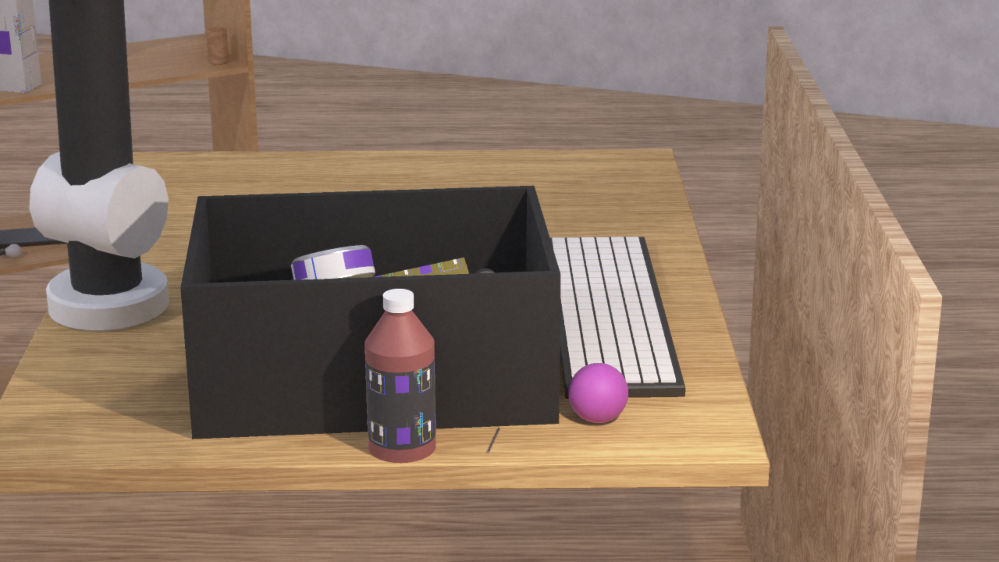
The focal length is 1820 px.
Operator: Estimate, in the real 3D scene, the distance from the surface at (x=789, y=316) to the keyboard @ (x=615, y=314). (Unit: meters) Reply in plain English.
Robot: Roughly 0.46 meters.
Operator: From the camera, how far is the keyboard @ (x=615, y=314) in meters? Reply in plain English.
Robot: It's about 2.11 meters away.
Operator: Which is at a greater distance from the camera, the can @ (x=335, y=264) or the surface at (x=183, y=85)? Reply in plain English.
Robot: It's the surface at (x=183, y=85).
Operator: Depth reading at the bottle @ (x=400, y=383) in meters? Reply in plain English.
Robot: 1.79 meters.
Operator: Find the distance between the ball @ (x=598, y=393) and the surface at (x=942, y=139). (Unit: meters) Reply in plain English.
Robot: It comes to 3.09 meters.
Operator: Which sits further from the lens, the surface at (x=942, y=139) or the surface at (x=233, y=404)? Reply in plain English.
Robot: The surface at (x=942, y=139) is the more distant one.
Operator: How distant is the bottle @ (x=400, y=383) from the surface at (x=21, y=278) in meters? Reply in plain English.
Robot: Around 2.30 meters, point to point.
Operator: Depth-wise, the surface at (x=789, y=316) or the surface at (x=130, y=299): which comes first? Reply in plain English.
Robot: The surface at (x=130, y=299), it seems.
